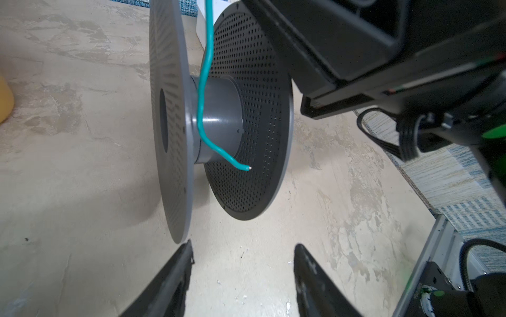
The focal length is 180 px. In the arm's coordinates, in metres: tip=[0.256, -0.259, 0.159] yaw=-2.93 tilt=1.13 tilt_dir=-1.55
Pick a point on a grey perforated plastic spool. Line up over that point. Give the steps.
Grey perforated plastic spool: pixel (254, 110)
Going straight down, the gripper lands at: (192, 275)
Gap right in the image ~ 0.003 m
Gap up in the image ~ 0.088 m
Image right, in the arm's axes = (cos(yaw), sin(yaw)) = (cos(-2.93), sin(-2.93)) = (-0.978, -0.210)
Image up, in the arm's axes = (-sin(yaw), cos(yaw)) = (0.210, -0.978)
Move = gap right * image right + gap up * image up = 0.003 * (-0.978, -0.210) + 0.088 * (0.210, -0.978) = (0.016, -0.087) m
Goal = tip + move = (0.256, -0.259) + (0.016, -0.087) = (0.272, -0.346) m
Distance to move = sqrt(0.016**2 + (-0.087)**2) = 0.088 m
Lined up before the move (within 0.02 m)? 0.088 >= 0.02, so no
